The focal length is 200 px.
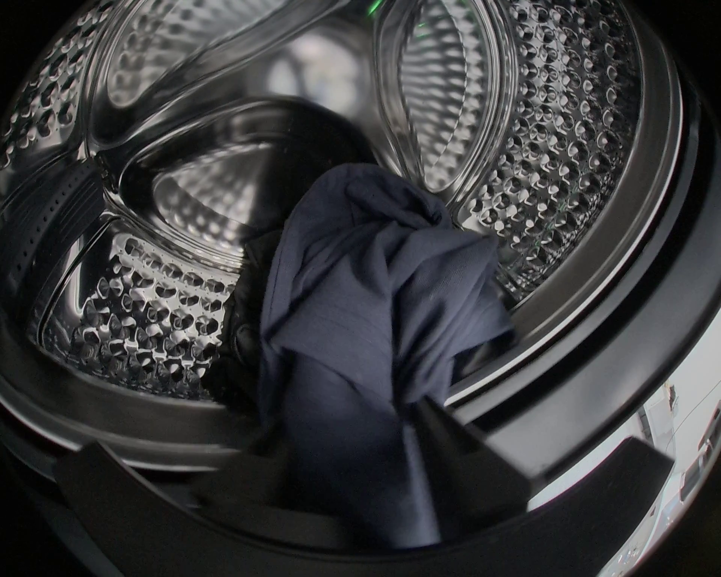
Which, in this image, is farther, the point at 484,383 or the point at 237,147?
the point at 237,147

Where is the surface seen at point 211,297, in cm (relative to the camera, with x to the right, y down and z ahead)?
(-17.8, 1.2, 20.0)

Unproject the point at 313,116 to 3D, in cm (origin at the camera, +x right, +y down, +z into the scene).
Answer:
(-4.0, -14.8, 13.2)

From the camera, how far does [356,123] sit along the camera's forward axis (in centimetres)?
14.7

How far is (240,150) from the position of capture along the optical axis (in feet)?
0.47

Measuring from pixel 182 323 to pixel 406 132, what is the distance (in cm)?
31.1

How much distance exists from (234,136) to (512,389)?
0.28m

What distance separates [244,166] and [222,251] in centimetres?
12.1

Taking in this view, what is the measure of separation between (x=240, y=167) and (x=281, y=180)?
46 millimetres

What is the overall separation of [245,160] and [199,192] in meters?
0.07

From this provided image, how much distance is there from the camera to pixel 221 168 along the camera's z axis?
151 mm

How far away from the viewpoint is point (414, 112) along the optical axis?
0.514 feet

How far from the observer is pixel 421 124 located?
0.17m

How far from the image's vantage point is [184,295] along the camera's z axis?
17.3 centimetres

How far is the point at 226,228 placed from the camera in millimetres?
212

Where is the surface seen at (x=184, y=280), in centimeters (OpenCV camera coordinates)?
(-20.7, -0.9, 18.1)

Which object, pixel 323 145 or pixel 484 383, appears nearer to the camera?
pixel 484 383

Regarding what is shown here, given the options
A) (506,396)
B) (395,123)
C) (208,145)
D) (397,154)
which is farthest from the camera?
(397,154)

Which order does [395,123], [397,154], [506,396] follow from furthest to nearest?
[397,154] > [395,123] > [506,396]

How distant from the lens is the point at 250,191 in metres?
0.19

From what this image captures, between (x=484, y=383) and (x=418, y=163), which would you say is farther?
(x=418, y=163)

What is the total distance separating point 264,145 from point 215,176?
64 millimetres

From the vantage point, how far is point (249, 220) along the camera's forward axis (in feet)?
0.70
